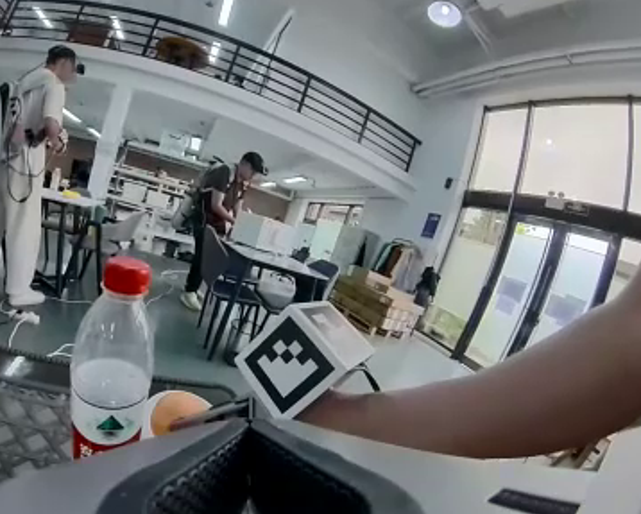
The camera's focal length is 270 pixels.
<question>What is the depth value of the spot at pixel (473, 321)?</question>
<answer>approximately 383 centimetres</answer>
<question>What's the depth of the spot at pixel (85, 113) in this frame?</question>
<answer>approximately 374 centimetres</answer>
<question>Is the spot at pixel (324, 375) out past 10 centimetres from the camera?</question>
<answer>yes</answer>
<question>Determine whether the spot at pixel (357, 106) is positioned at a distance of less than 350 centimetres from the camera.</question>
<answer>no</answer>
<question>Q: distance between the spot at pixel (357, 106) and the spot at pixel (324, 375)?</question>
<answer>approximately 518 centimetres</answer>
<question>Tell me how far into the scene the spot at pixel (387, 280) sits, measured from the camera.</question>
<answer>approximately 413 centimetres</answer>
